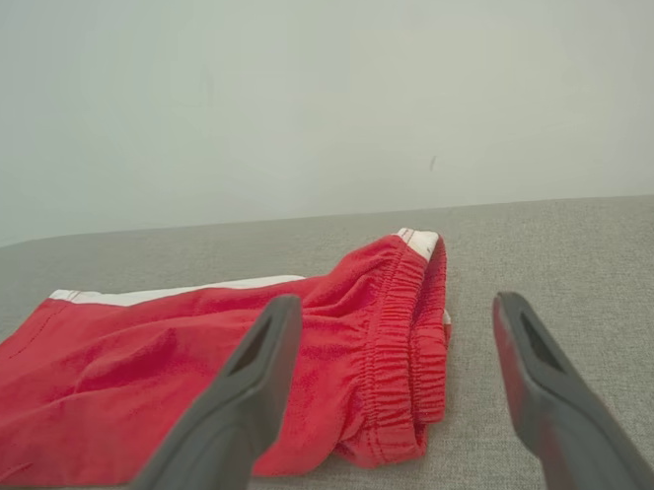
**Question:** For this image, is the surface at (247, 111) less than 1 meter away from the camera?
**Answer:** yes

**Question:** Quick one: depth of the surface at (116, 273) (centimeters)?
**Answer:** The distance from the camera to the surface at (116, 273) is 44.4 centimeters.

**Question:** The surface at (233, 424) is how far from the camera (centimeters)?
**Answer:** The surface at (233, 424) sits 7.7 centimeters from the camera.

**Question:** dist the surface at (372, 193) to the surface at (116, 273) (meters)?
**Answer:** The surface at (372, 193) and the surface at (116, 273) are 0.331 meters apart.

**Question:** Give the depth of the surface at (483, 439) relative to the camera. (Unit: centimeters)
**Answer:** The surface at (483, 439) appears at a camera distance of 19.7 centimeters.

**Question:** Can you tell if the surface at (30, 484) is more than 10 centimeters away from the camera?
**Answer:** yes

